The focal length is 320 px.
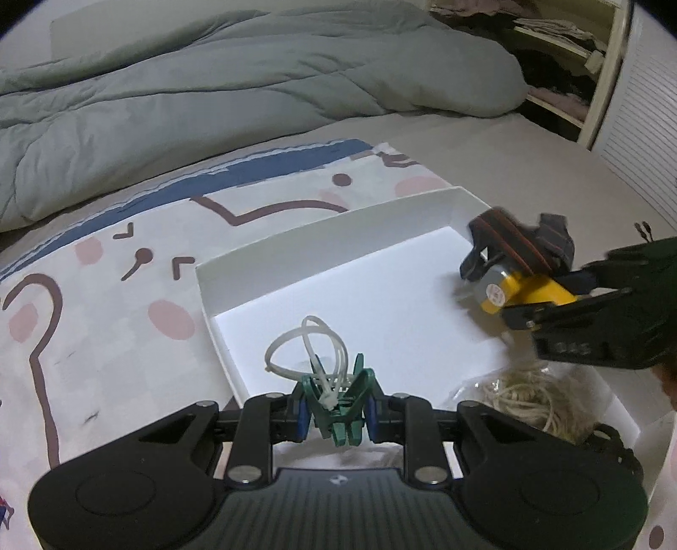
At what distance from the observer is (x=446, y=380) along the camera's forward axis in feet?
0.680

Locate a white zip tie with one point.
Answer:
[305, 351]

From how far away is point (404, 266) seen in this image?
277 mm

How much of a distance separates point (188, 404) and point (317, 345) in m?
0.098

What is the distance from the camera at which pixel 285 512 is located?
0.163ft

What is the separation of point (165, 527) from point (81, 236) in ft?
1.171

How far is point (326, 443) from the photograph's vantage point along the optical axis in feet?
0.581

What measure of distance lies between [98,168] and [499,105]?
3.321 feet

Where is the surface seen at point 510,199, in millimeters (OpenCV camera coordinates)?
(270, -172, 420)

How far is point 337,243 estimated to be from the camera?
255 mm

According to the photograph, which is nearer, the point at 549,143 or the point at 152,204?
the point at 152,204

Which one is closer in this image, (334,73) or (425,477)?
(425,477)

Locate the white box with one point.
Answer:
[330,229]

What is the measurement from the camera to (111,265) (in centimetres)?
23.4

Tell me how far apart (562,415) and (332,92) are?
60.6 cm

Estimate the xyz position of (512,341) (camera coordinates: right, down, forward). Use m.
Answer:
(0.144, 0.027, 0.232)

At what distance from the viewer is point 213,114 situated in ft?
1.309

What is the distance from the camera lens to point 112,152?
0.329 metres

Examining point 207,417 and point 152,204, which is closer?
point 207,417
